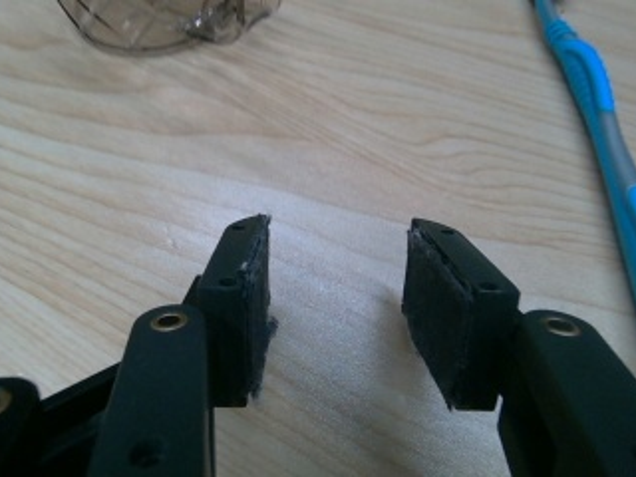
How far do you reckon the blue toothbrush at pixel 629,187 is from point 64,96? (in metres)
0.184
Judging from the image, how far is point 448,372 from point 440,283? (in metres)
0.016
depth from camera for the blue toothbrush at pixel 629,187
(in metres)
0.124
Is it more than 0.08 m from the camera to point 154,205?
Yes
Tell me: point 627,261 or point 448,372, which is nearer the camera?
point 448,372
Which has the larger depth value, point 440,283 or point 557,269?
point 557,269
